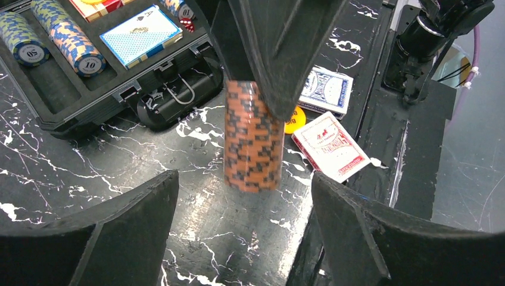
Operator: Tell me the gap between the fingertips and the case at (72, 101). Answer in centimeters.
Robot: 30.9 centimeters
